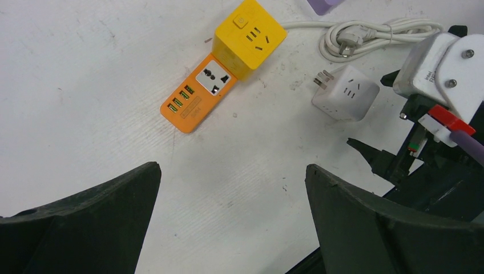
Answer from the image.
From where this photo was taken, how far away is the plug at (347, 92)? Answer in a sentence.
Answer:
The camera is separated from the plug at (347, 92) by 315 mm.
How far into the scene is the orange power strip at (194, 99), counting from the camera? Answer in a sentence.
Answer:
Seen from the camera, the orange power strip at (194, 99) lies at a depth of 311 mm.
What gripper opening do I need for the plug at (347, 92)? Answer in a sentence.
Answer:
The real-world width of the plug at (347, 92) is close to 83 mm.
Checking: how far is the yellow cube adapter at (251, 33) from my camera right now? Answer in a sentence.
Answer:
Looking through the camera, the yellow cube adapter at (251, 33) is about 260 mm away.
